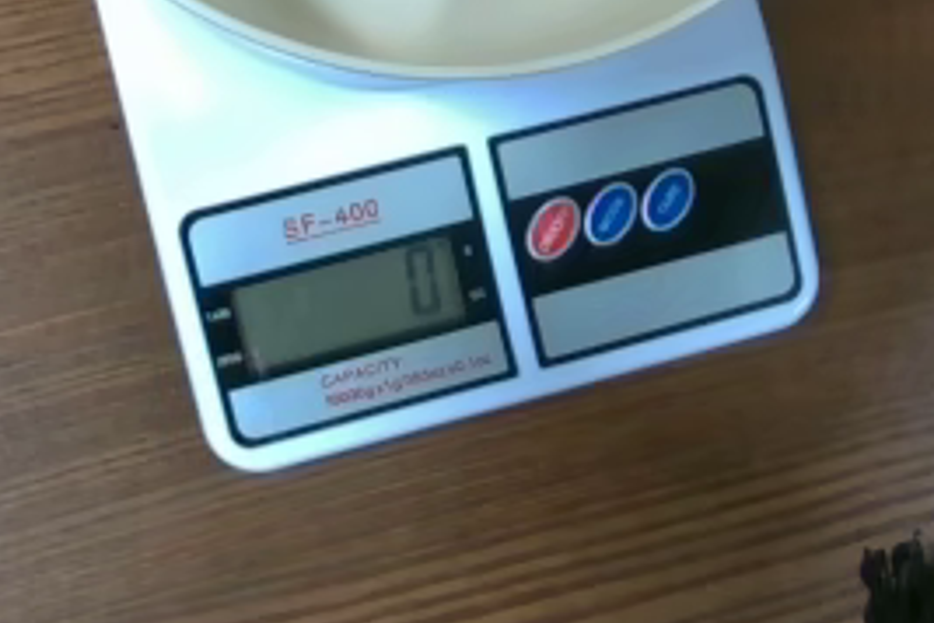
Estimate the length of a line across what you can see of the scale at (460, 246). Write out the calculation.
True size ~ 14.9 cm
Edge pixels: (151, 214), (770, 65)
Size in pixels = sqrt((770 - 151)**2 + (214 - 65)**2) = 637 px
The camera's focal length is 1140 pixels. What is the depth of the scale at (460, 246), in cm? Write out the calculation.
Depth = focal length * true size / size in pixels = 1140 * 14.9 / 637 = 26.7 cm
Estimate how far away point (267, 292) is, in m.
0.258
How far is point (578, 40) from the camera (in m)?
0.198
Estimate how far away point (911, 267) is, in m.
0.294
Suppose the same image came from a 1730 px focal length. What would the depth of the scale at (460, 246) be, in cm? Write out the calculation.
Depth = focal length * true size / size in pixels = 1730 * 14.9 / 637 = 40.5 cm
